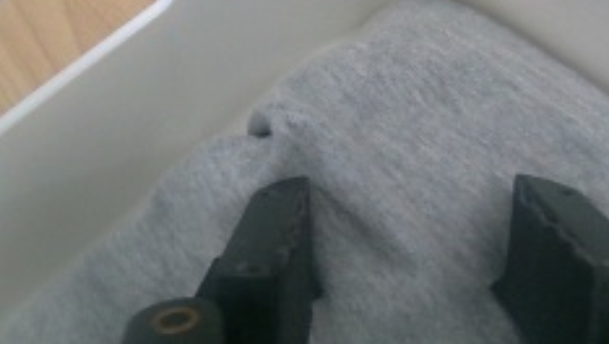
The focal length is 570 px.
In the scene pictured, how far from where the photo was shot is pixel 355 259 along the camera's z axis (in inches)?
3.82

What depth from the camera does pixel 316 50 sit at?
0.453ft

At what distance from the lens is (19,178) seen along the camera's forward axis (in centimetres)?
11.3

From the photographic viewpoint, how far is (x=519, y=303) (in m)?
0.087

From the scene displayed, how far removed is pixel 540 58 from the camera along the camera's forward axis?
108 mm

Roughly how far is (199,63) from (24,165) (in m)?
0.039

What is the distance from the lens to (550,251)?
3.05 inches

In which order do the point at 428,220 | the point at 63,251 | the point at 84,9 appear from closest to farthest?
the point at 428,220 < the point at 63,251 < the point at 84,9

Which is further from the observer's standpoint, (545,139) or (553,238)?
(545,139)

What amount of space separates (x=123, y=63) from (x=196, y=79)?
17 mm

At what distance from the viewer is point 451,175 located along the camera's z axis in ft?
0.327

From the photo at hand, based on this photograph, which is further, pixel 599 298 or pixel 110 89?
pixel 110 89

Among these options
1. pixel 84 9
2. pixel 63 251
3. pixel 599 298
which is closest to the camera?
pixel 599 298

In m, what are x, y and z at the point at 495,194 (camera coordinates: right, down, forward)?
(0.034, 0.004, 0.097)

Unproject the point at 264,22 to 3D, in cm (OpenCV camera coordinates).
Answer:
(-0.9, -3.3, 12.8)

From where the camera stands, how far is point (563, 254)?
0.074 m

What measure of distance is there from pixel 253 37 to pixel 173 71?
0.019 meters

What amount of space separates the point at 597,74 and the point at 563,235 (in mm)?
44

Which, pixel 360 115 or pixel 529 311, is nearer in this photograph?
pixel 529 311

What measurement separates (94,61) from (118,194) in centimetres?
3.1

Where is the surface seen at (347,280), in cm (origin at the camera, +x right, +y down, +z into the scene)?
(0.7, 1.8, 9.6)

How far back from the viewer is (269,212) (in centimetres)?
9.0

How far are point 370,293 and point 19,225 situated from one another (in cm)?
7.3
